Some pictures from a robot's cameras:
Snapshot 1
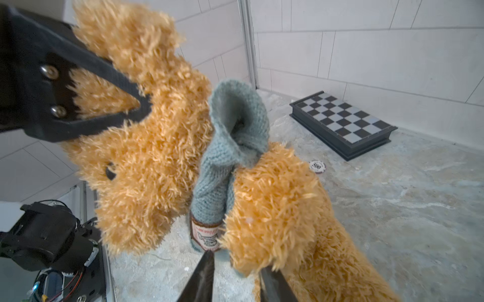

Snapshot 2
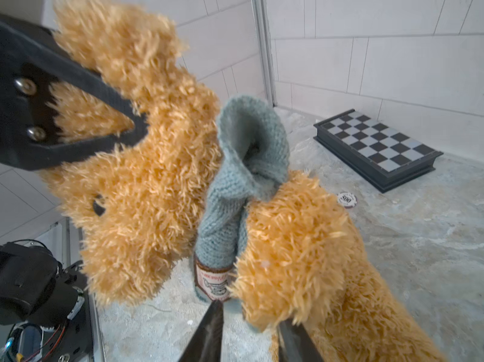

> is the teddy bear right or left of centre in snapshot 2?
left
